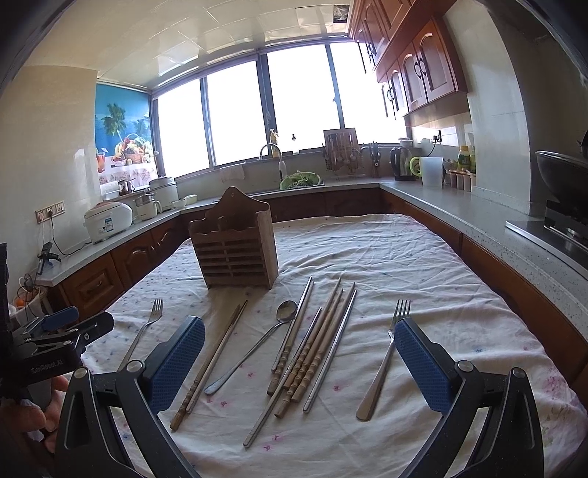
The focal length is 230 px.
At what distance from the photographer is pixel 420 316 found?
26.7 cm

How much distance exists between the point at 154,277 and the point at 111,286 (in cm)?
69.2

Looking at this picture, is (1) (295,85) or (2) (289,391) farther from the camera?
(1) (295,85)

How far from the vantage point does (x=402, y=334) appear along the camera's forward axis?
3.74 inches

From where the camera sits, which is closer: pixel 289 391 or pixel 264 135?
pixel 289 391

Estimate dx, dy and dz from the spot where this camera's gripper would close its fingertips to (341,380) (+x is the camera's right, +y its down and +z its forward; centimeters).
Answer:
(4.3, 9.6, 7.6)

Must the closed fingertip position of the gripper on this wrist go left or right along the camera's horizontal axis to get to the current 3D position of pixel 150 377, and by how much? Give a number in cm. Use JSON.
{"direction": "left", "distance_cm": 5.2}

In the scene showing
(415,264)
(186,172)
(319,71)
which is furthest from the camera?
(186,172)

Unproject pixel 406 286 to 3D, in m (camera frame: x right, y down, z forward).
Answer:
(0.178, 0.057, 0.341)

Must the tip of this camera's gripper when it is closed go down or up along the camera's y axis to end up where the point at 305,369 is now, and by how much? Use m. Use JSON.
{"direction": "down", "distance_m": 0.091}

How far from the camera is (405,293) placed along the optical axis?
323mm

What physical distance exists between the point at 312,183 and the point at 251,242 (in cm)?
131.0

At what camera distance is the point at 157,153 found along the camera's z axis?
2.021 meters

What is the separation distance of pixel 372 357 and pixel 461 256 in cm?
45.0

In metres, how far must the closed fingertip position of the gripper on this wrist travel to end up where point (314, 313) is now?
0.205

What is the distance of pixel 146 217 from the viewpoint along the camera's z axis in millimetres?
1429

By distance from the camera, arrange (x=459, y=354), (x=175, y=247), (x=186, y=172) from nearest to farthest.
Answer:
(x=459, y=354) → (x=175, y=247) → (x=186, y=172)

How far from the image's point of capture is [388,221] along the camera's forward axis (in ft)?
2.139

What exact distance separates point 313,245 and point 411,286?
29.5 centimetres

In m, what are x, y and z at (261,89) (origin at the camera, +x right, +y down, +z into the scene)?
(-0.362, -1.589, 1.775)

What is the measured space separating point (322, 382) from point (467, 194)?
0.974m

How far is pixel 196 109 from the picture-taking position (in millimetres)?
1886

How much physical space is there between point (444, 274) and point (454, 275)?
0.021m

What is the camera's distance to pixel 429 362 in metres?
0.068

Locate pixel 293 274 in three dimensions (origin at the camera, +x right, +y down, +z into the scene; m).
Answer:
(-0.010, 0.043, 0.445)

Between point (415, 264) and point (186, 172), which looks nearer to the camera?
point (415, 264)

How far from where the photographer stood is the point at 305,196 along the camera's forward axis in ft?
4.635
